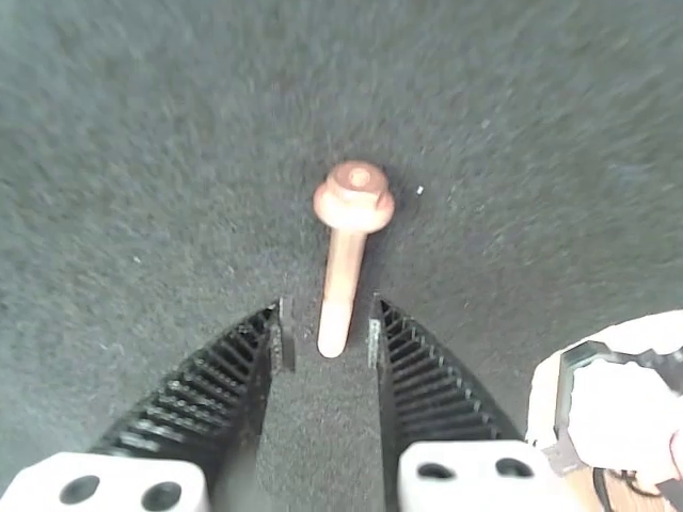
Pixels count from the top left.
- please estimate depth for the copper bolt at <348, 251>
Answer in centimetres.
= 13.4
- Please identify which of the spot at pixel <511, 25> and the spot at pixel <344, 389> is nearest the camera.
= spot at pixel <511, 25>
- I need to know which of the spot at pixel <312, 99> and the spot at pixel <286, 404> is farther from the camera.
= spot at pixel <286, 404>
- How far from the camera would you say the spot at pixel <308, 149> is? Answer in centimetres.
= 13.0
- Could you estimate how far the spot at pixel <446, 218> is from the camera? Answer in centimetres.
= 14.2
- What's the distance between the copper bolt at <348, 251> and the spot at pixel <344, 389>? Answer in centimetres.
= 8.3
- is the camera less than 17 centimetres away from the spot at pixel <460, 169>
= yes
